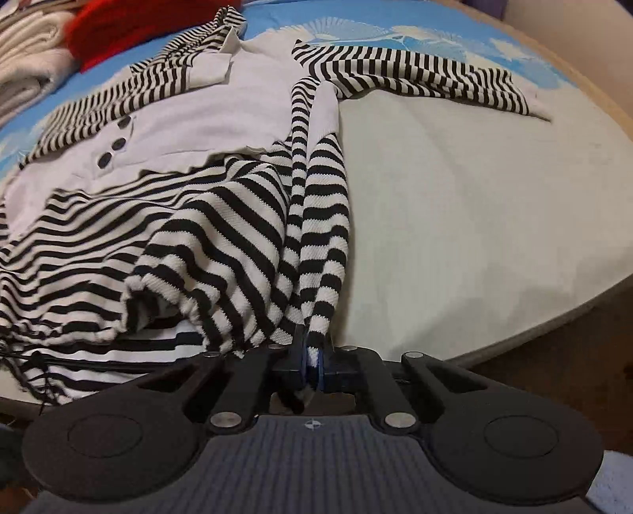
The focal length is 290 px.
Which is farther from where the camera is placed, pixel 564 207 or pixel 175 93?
pixel 175 93

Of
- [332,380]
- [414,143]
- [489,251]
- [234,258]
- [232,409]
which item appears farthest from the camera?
[414,143]

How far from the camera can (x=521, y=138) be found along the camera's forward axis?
301 millimetres

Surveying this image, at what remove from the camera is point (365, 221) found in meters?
0.232

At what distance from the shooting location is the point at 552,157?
286mm

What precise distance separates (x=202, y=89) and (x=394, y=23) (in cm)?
59.5

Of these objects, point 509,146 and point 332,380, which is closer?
point 332,380

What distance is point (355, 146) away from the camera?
281 mm

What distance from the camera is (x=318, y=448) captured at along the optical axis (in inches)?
1.94

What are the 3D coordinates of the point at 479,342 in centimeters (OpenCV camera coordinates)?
(11.6, 5.3, 18.1)

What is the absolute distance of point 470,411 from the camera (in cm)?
5.6

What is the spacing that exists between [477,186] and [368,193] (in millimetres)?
119

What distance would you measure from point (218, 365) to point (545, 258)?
0.279m

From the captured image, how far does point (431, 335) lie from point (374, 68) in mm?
354

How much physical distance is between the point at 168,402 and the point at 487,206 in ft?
0.947

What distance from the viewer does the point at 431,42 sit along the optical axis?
0.483 metres

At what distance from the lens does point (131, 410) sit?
0.053m

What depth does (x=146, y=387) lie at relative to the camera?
2.68 inches

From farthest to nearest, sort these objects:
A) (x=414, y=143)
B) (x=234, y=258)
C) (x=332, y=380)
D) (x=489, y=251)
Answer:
(x=414, y=143) → (x=489, y=251) → (x=234, y=258) → (x=332, y=380)

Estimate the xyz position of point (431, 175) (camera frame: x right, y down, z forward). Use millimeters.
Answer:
(114, -90, 264)

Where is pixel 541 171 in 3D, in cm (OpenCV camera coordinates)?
(28.1, -11.9, 27.1)

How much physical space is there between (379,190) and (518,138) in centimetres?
25.0

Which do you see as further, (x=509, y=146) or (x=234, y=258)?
(x=509, y=146)
